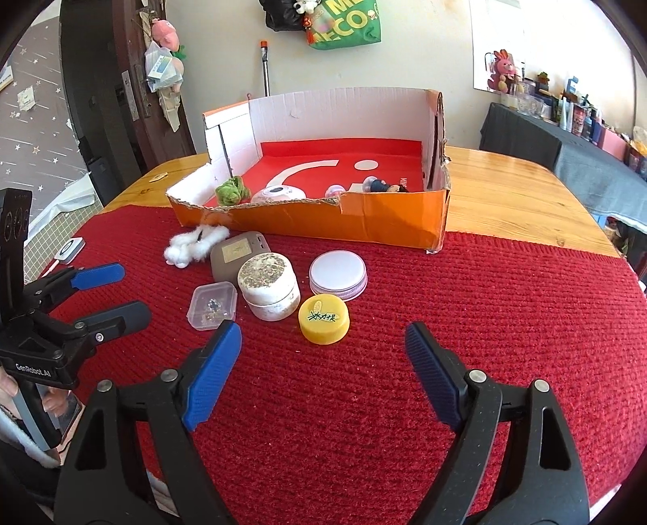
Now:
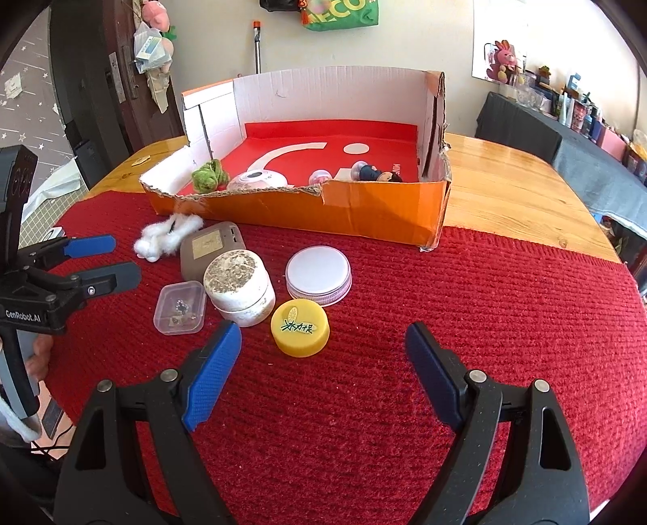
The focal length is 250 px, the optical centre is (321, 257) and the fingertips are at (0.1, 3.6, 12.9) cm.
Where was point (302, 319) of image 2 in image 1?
[326, 310]
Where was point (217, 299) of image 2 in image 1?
[251, 294]
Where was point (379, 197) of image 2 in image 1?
[389, 206]
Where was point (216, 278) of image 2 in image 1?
[250, 276]
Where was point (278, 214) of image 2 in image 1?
[300, 223]
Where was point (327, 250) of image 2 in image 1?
[345, 254]
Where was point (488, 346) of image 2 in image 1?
[490, 332]
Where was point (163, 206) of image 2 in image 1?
[190, 218]
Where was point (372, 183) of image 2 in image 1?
[382, 194]
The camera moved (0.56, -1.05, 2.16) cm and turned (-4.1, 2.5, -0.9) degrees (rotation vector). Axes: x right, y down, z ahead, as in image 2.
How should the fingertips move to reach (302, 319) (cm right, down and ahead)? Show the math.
In image 1: (326, 310)
Lens distortion: small
Corrected for the turn = (326, 310) rotated by (4.1, -2.5, 0.9) degrees = (314, 292)
Disparity in y = 292 - 319 = -27 px
Pixels from centre = 292 - 257 = 35 px
Depth = (focal length * move down - pixels from centre * move ahead) / disparity = (250 * (-1.05) - 35 * 2.16) / (-27) = (-262.5 - 75.6) / (-27) = -338.1 / (-27) = 12.5 cm
Right of the camera = (x - centre x) * depth / focal length = (302 - 321) * 12.5 / 250 = -0.9 cm
Down from the camera = (y - centre y) * depth / focal length = (319 - 257) * 12.5 / 250 = 3.1 cm
Offset = (right, down, depth) - fingertips = (-0.9, 3.1, 12.5) - (0.1, 3.6, 12.9) = (-1.0, -0.5, -0.4) cm
Between the fingers? yes
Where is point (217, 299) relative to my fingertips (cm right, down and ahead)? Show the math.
In image 1: (251, 294)
Lens distortion: too large to triangulate
Depth by eye ~ 11.5 cm
Right of the camera ~ -5.2 cm
Down from the camera ~ 2.1 cm
Offset = (right, down, depth) - fingertips = (-5.2, 2.1, 11.5) - (0.1, 3.6, 12.9) = (-5.3, -1.5, -1.4) cm
Between the fingers? no
